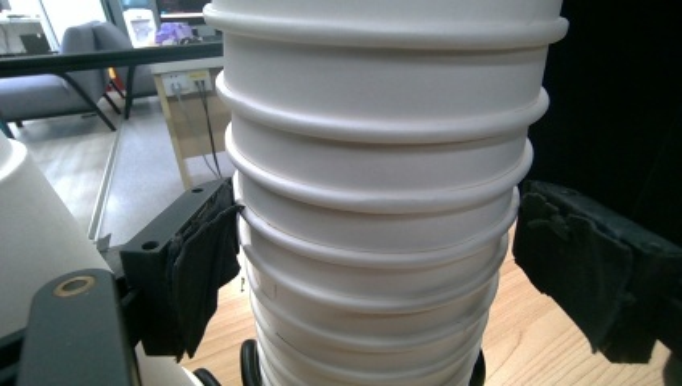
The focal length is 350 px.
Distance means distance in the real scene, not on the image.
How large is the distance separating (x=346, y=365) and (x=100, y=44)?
3.481 metres

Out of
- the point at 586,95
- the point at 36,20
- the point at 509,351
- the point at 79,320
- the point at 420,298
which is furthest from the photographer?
the point at 36,20

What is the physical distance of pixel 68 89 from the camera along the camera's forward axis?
8.222 ft

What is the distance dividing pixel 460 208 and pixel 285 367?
64 millimetres

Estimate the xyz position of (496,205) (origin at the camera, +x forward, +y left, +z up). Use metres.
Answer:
(0.070, -0.031, -0.002)

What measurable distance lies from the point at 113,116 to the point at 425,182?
369.7 cm

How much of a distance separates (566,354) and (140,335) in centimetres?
32.8

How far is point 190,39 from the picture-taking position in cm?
142.4

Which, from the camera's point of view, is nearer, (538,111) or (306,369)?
(538,111)

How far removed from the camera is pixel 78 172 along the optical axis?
83.66 inches

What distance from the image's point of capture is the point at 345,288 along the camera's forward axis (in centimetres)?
7.2

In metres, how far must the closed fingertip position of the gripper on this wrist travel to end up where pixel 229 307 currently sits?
0.276

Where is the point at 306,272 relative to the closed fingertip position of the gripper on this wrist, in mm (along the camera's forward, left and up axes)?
(-40, 17, -9)

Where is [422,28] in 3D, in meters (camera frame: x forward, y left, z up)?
(0.048, -0.011, 0.023)

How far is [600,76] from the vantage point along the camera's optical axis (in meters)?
0.942

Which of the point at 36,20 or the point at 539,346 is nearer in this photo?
the point at 539,346

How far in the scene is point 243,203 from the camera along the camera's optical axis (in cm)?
8.0

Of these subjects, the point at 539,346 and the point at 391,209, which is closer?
the point at 391,209

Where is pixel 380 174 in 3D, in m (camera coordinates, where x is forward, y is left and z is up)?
(0.059, -0.007, 0.003)

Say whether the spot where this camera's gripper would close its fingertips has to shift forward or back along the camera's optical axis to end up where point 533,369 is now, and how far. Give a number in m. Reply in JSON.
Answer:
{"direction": "forward", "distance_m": 0.160}

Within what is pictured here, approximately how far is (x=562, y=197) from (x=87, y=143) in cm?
313.6

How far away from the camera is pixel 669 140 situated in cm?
83.7

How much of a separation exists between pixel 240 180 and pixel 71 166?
272.2cm

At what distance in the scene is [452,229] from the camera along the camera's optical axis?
0.067 m

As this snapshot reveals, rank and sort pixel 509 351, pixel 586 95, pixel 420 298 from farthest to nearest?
pixel 586 95 > pixel 509 351 > pixel 420 298

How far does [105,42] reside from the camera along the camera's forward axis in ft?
8.997

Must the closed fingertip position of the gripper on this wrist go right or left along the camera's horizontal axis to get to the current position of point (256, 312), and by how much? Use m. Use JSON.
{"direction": "left", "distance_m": 0.033}
